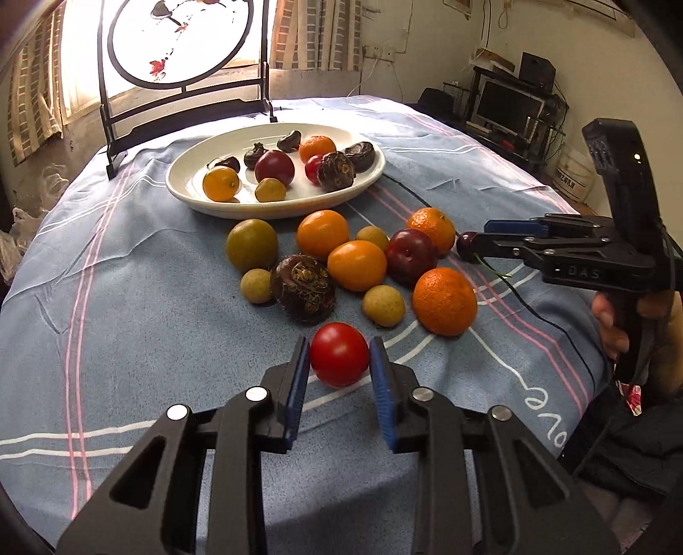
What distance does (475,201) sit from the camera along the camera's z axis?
0.914 ft

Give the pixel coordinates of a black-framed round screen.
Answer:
(179,43)

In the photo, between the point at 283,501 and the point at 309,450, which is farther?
the point at 309,450

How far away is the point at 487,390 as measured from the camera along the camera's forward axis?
12.3 cm

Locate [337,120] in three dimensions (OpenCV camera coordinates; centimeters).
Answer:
(-0.2, -35.7, 50.9)

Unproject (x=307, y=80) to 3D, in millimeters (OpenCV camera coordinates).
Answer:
(-145, -953, 984)

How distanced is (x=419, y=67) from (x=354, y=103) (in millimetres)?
926

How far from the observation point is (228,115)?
1.432 ft

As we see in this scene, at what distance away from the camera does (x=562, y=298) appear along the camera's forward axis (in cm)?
16.8

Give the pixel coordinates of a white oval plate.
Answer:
(187, 188)

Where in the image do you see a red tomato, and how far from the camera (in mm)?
(339, 354), 111 mm

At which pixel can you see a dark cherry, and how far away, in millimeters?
(465, 244), 198 millimeters

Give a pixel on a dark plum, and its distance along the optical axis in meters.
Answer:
[410,255], 0.170 meters

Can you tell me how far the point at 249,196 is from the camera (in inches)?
9.76

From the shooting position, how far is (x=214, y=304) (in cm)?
16.3

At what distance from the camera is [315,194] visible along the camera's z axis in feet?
0.834

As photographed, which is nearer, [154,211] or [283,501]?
[283,501]

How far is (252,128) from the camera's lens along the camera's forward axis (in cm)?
34.2

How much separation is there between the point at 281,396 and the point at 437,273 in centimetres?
11.7

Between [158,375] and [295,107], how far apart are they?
69.4cm

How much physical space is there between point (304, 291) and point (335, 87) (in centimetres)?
132.1

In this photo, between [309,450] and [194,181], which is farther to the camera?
[194,181]
